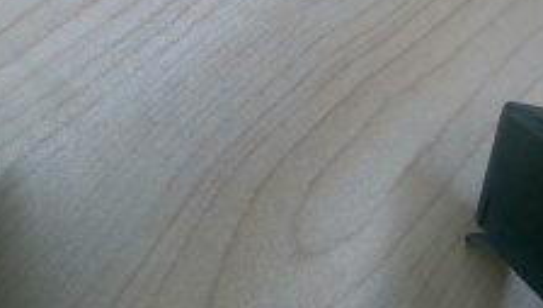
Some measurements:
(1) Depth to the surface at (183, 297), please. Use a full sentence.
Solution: From the lens, the surface at (183, 297) is about 9.1 cm away.
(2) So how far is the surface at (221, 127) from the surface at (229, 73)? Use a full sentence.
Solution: distance from the surface at (221, 127) to the surface at (229, 73) is roughly 1.2 cm
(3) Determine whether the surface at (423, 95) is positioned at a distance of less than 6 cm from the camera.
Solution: no
